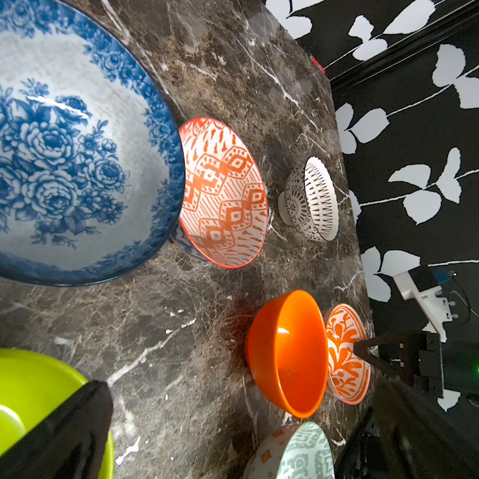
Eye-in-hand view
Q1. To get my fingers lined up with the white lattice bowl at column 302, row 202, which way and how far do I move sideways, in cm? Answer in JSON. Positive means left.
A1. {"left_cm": -7.5}

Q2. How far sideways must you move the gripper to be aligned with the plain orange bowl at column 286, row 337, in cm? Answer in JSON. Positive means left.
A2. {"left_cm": -5.2}

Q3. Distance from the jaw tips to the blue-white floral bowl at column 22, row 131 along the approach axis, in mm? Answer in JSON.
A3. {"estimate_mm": 89}

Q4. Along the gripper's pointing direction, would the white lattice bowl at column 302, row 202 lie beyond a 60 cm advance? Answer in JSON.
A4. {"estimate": false}

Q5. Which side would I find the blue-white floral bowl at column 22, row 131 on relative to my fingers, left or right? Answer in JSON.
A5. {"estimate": "left"}

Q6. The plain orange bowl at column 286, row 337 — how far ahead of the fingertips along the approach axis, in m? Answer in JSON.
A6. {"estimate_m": 0.177}

